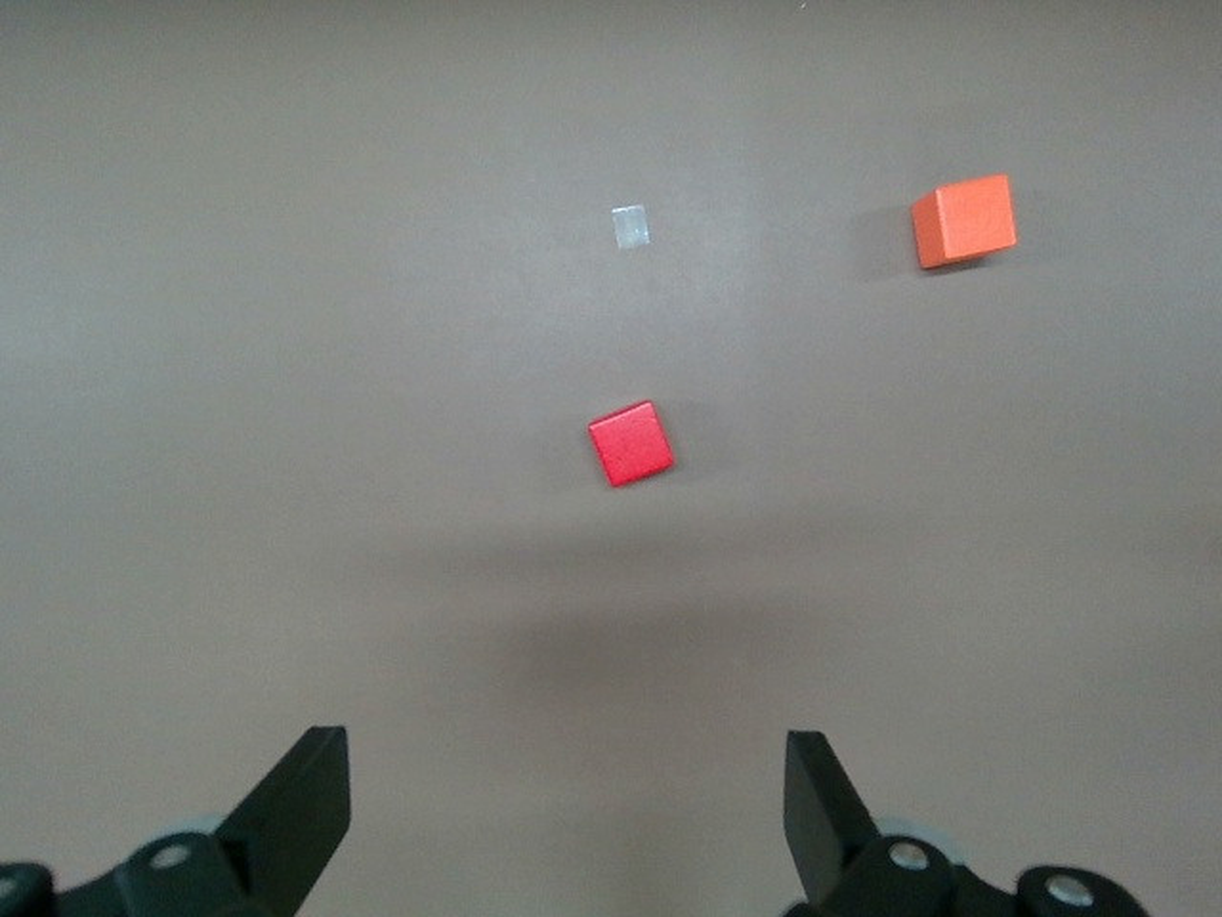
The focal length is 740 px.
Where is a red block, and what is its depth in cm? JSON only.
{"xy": [631, 438], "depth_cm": 53.5}
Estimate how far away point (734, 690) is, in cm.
59.9
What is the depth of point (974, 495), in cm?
57.5
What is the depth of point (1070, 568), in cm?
57.9
